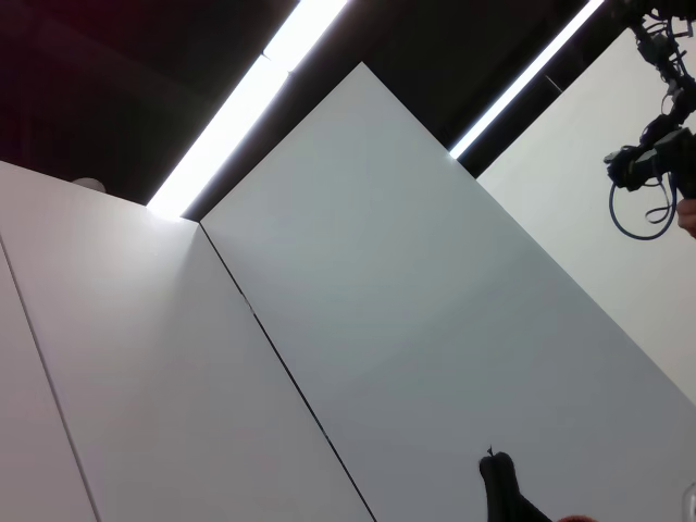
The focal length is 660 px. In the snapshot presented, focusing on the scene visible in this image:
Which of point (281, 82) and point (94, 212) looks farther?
point (281, 82)

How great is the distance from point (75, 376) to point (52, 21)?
1829 millimetres

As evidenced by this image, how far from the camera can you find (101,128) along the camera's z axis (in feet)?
8.38

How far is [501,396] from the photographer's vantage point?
2.826 feet

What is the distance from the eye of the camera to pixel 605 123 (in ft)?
5.72

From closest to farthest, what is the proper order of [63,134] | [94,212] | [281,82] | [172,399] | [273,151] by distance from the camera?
[172,399] → [94,212] → [273,151] → [281,82] → [63,134]

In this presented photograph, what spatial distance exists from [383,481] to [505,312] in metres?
0.28

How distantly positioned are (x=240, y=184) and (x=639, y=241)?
1.00m

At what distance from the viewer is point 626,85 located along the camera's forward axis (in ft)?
5.70

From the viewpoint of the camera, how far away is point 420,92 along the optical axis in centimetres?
329.8

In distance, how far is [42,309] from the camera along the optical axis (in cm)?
74.0

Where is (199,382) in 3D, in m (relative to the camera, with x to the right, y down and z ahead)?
(-0.180, 0.151, 0.848)

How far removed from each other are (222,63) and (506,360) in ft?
6.75

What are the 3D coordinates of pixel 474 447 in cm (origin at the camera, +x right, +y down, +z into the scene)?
(17.3, 23.7, 86.0)

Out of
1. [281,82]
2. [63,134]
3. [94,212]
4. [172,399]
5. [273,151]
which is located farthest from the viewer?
[63,134]

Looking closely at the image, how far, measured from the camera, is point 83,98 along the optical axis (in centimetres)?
242.0

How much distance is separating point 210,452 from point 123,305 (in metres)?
0.23

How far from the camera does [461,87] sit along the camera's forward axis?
11.167 feet

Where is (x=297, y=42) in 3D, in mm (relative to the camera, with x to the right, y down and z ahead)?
(-135, -688, 2069)

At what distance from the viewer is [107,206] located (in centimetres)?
100.3

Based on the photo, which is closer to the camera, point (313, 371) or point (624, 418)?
point (624, 418)

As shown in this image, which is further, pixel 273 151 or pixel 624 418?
pixel 273 151

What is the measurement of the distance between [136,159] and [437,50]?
1471 millimetres
